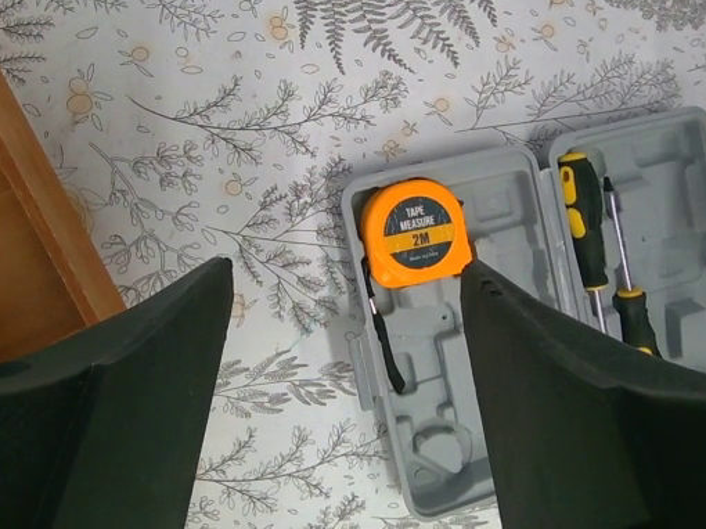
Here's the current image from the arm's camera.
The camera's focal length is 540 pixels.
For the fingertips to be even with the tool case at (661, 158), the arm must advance 166 mm.
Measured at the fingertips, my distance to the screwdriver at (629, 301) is 255 mm.
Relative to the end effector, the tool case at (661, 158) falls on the right.
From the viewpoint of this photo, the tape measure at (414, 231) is 299 mm away.
